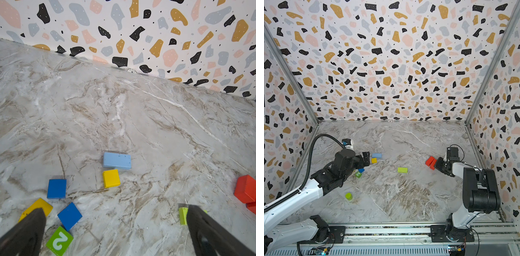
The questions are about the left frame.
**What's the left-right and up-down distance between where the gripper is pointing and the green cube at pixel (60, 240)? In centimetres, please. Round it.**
left 9 / down 15

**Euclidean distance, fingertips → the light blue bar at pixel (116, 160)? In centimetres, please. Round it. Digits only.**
22

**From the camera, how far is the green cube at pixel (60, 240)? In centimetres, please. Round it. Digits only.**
23

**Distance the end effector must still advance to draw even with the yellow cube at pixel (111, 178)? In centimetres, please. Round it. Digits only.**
16

